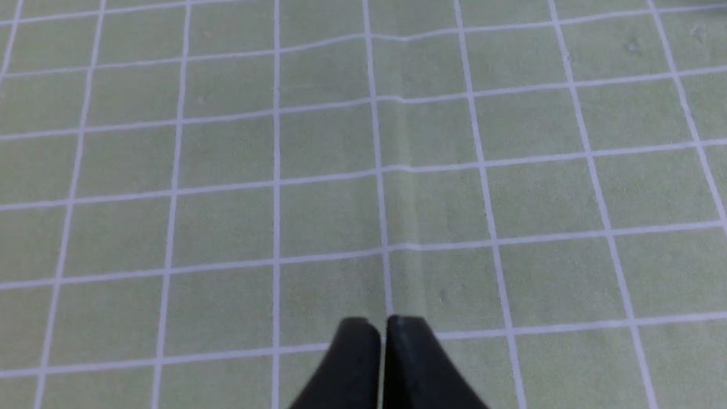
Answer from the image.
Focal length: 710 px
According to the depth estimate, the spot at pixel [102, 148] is 0.34m from the camera.
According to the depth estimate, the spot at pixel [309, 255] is 0.31m from the camera.
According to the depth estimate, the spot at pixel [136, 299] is 0.30m from the camera.
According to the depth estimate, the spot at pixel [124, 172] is 0.33m from the camera.
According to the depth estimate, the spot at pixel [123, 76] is 0.36m from the camera.
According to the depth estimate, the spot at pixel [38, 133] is 0.35m from the camera.
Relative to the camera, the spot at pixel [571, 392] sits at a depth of 0.27m.
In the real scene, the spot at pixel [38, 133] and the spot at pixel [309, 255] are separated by 0.15m, point to point.
